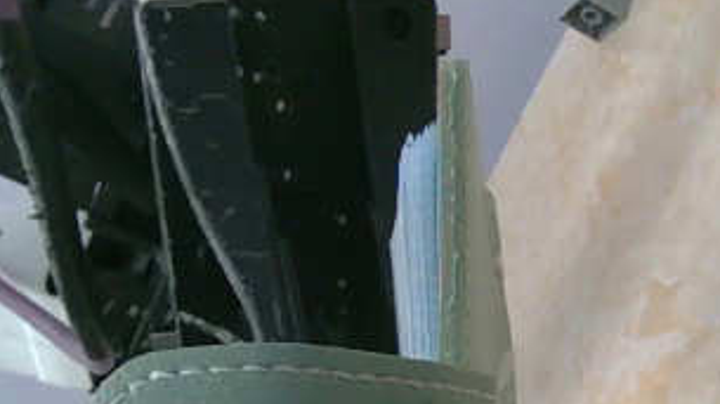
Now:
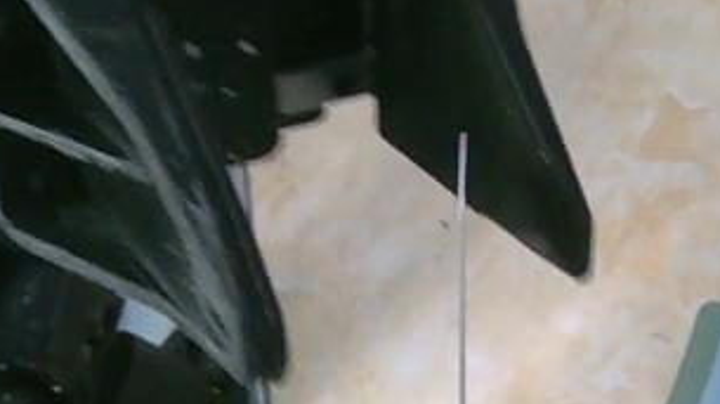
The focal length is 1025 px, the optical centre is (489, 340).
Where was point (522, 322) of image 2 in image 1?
out of view
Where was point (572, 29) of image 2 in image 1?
[581, 251]
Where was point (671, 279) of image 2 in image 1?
out of view
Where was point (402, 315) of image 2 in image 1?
out of view
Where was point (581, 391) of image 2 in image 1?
out of view
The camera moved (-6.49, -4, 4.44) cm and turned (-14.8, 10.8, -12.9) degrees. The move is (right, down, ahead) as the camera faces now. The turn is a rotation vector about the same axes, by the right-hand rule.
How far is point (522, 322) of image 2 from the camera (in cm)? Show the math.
Same point in image 1: out of view, so can't triangulate
Estimated depth ≈ 40.9 cm
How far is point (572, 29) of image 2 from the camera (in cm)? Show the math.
Same point in image 1: (581, 251)
Lens distortion: small
Without the rotation = (581, 251) rotated by (14.8, -10.8, 12.9) degrees = (437, -24)
Parallax in x = 437 − 572 = -135 px
Pixels from centre = 437 − 489 = -52 px
Depth = (focal length × move right − pixels from centre × move ahead) ÷ parallax = (1025 × (-6.49) − (-52) × 4.44) ÷ (-135) = (-6652.25 − (-230.88)) ÷ (-135) = -6421.37 ÷ (-135) = 47.6 cm
